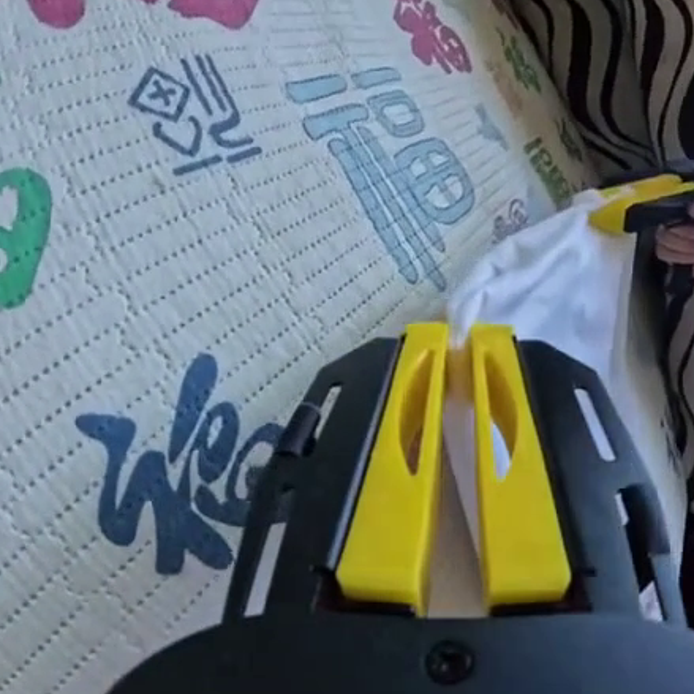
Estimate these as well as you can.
(1) Where along the depth axis is the surface at (x=607, y=152), counting from the camera? (in centimeters)
Solution: ~70.1 cm
(2) For the surface at (x=369, y=237) and the surface at (x=617, y=71), which is farther from the camera?
Solution: the surface at (x=617, y=71)
(3) Between the surface at (x=456, y=67) and the surface at (x=449, y=15), how far is it? (in centimeters)
Solution: ~11.9 cm
(4) The surface at (x=688, y=321) or the surface at (x=449, y=15): which one is farther away from the camera?
Solution: the surface at (x=688, y=321)
